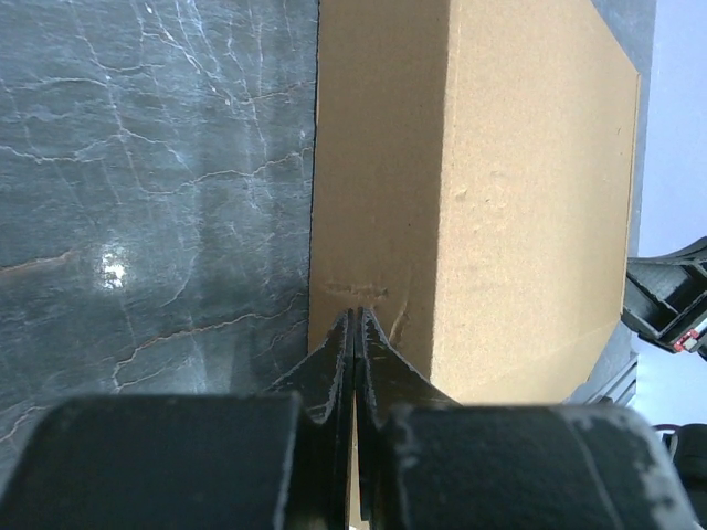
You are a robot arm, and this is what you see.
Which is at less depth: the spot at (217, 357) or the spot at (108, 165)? The spot at (108, 165).
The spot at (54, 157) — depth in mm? 110 mm.
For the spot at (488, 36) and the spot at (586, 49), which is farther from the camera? The spot at (586, 49).
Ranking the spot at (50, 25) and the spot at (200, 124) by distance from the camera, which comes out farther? The spot at (200, 124).
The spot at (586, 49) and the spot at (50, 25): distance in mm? 236 mm.
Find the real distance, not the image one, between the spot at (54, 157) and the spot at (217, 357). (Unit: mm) 76 mm.
